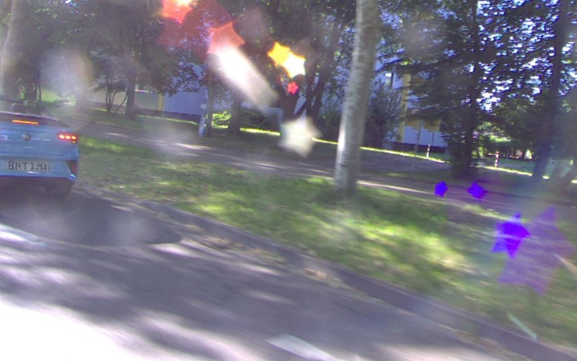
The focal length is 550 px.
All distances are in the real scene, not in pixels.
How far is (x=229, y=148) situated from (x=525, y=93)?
35.1ft

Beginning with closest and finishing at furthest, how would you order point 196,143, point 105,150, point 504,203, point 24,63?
point 504,203
point 105,150
point 196,143
point 24,63

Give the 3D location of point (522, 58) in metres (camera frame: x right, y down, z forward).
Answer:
(8.94, -4.45, 19.84)

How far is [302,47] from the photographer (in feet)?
74.7

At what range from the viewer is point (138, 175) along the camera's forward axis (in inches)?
492

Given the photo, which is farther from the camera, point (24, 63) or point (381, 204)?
point (24, 63)

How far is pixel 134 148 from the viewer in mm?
16720

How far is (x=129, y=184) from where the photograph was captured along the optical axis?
11.2 meters

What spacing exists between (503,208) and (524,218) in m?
2.23

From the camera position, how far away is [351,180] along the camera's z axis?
10.0m

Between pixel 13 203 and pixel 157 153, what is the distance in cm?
786

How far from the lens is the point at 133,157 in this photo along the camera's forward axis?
599 inches

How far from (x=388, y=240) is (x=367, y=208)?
7.21 ft

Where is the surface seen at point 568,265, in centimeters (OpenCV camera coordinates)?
(372, 110, 698)

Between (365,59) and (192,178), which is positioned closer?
(365,59)

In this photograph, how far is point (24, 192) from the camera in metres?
9.59

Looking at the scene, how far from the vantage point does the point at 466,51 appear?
55.3 ft

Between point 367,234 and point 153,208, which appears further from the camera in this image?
point 153,208

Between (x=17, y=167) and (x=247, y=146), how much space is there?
15.4 m

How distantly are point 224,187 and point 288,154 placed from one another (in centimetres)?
1045

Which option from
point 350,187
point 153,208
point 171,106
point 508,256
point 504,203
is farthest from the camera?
point 171,106

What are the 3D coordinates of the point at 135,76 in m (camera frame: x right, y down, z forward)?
(-7.86, -5.28, 29.77)

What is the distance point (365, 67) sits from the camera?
9.61 metres
